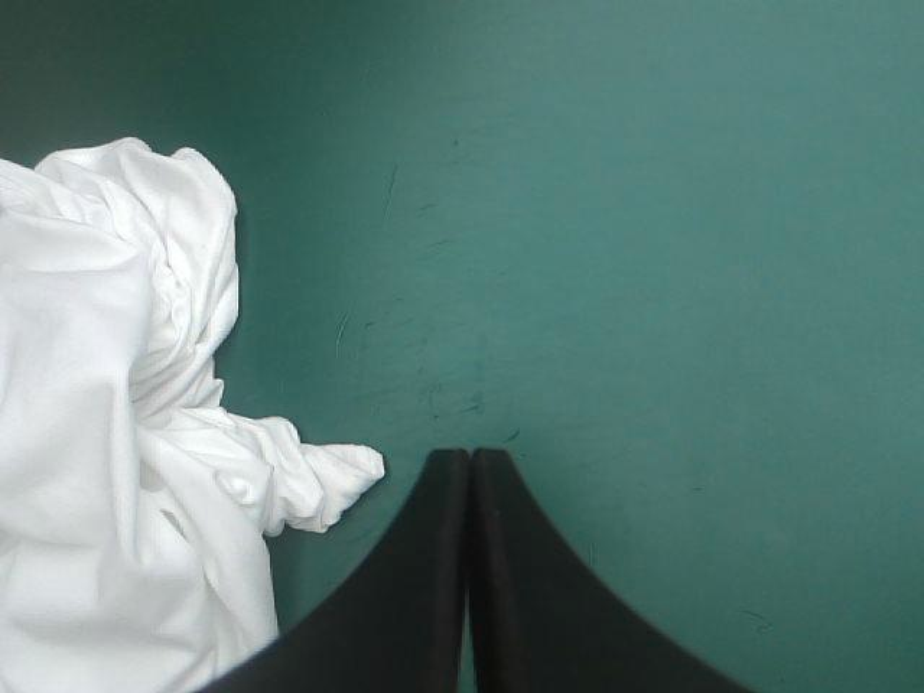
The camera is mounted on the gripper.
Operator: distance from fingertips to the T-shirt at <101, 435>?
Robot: About 24.1 cm
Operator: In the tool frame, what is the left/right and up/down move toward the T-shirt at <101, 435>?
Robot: Left by 15.5 cm, then down by 8.4 cm
